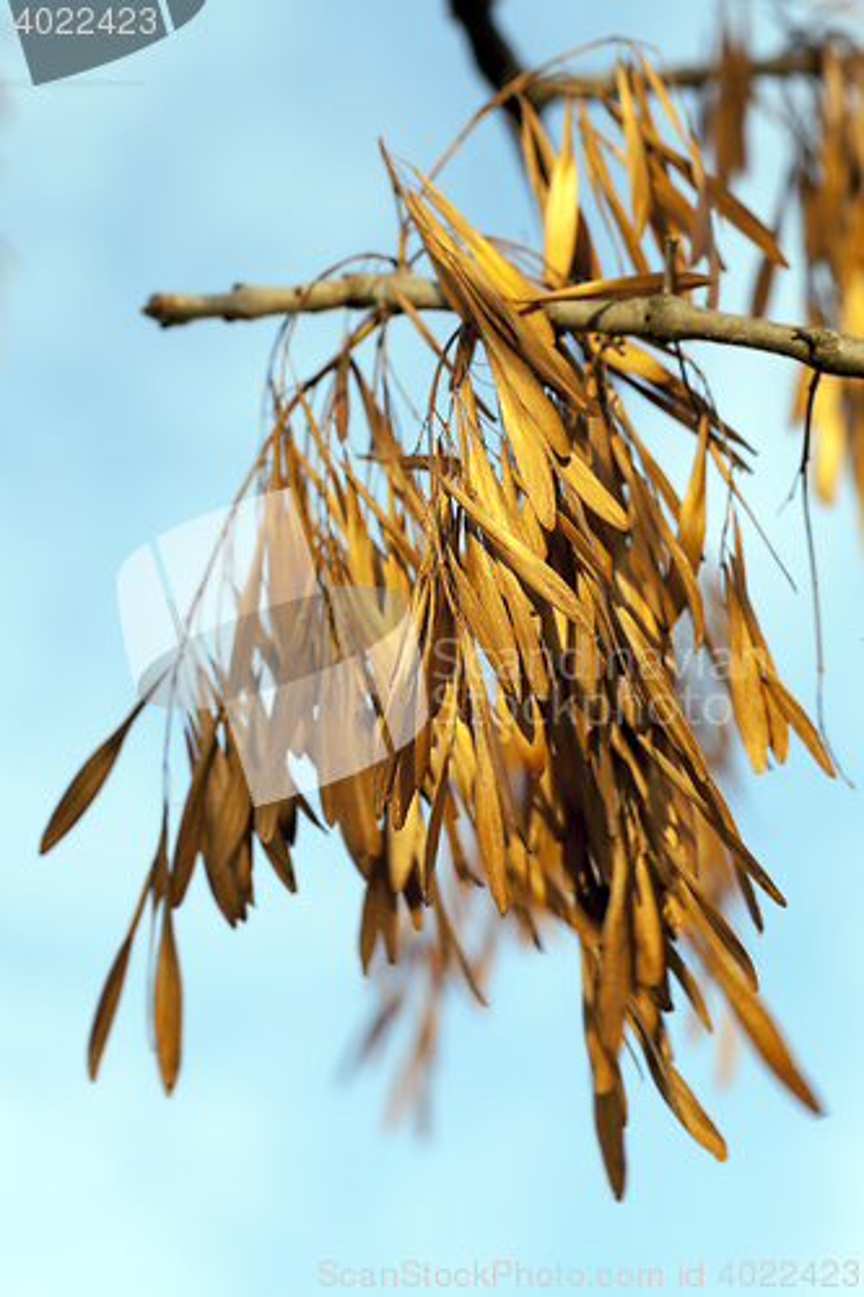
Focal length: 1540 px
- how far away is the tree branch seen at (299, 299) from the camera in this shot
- The tree branch seen at (299, 299) sits about 13.8 in away.
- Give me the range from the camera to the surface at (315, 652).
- It's roughly 11.7 in from the lens.
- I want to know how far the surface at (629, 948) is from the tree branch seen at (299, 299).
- That's roughly 6.5 in.
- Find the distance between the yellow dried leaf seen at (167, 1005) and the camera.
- It's about 11.8 in away.
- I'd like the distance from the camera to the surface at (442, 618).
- Roughly 10.2 in from the viewpoint.
